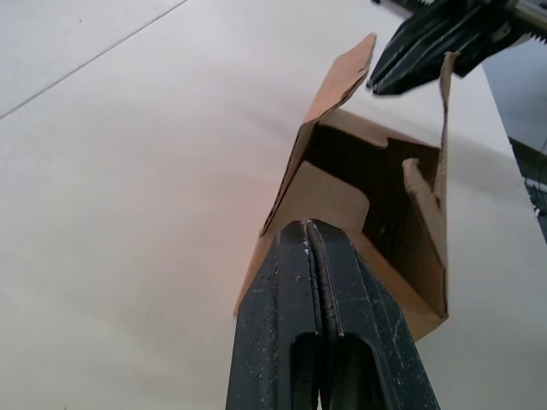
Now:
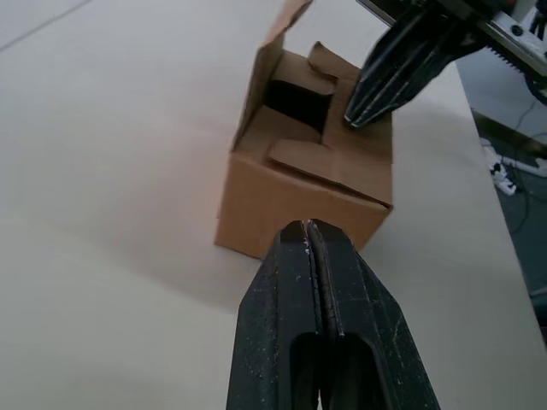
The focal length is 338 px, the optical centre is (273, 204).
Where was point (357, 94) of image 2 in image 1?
moved
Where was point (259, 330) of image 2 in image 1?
on the gripper
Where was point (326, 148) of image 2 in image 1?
moved
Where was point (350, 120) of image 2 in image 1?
moved
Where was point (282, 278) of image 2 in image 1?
on the gripper
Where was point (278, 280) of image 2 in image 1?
on the gripper
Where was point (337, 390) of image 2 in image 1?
on the gripper
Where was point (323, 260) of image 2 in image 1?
on the gripper
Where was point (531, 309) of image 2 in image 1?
out of view
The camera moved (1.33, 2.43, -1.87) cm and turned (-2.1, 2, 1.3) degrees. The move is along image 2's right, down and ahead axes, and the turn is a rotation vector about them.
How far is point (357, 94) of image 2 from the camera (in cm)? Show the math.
Match in image 1: it moved, so can't triangulate
Depth ~ 15.5 cm
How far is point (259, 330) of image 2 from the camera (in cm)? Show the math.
Match in image 1: it moves with the camera, so can't triangulate
Depth ~ 6.0 cm
